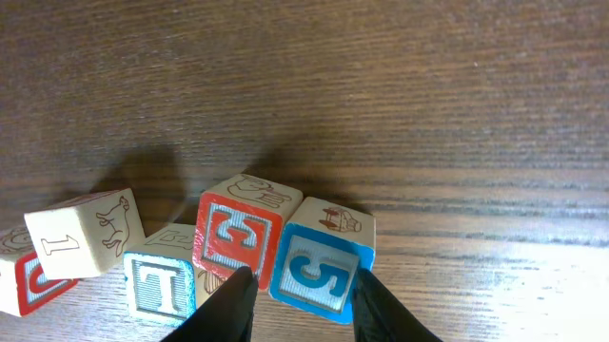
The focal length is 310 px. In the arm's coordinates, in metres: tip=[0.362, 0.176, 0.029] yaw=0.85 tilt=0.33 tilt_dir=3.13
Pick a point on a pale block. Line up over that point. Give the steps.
Pale block: at (86, 229)
Going straight down, the gripper lands at: (305, 272)
Offset right in the image: about -0.090 m
Offset up in the image: about 0.005 m
Image right, in the arm's axes = (cos(yaw), sin(yaw)) = (cos(0.85), sin(0.85)) = (0.660, 0.751)
Image up, in the arm's axes = (-sin(yaw), cos(yaw)) = (-0.751, 0.660)
Move = offset right * image right + offset up * image up = -0.090 * (0.660, 0.751) + 0.005 * (-0.751, 0.660) = (-0.063, -0.064) m
Goal = tip + move = (0.362, 0.176) + (-0.063, -0.064) = (0.299, 0.112) m
Length of the move = sqrt((-0.063)^2 + (-0.064)^2) = 0.090 m
Lined up already (within 0.02 m)? 0.090 >= 0.02, so no
